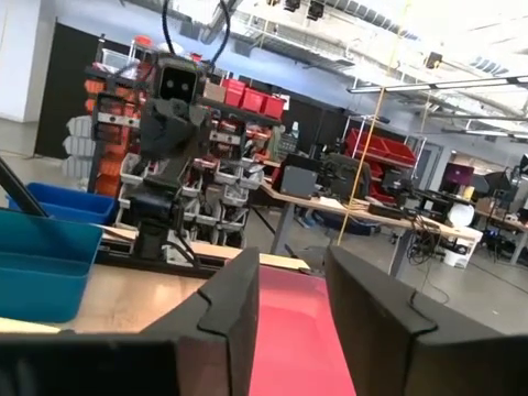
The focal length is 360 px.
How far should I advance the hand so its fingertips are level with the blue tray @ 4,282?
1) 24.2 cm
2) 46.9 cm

1

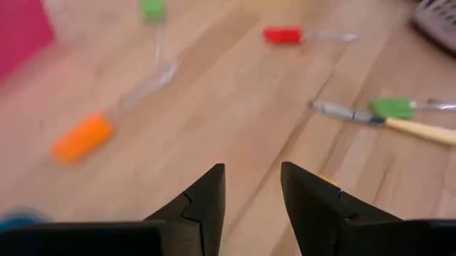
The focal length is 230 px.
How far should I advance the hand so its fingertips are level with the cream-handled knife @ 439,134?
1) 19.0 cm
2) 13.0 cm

1

